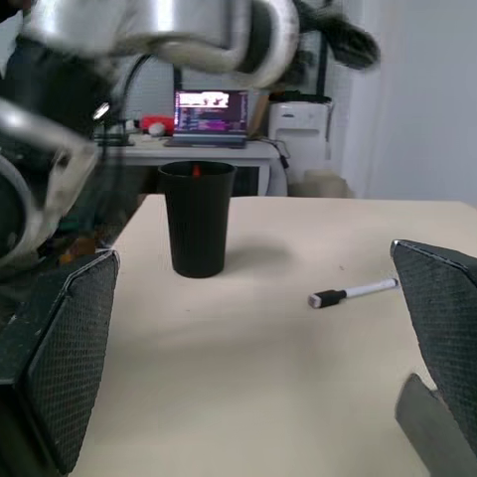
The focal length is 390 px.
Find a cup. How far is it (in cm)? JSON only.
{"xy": [200, 247], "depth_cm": 40.8}
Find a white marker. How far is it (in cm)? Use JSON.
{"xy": [333, 297], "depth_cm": 36.6}
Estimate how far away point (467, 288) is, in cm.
7.2
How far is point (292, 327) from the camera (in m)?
0.339
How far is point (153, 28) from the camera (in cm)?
23.9
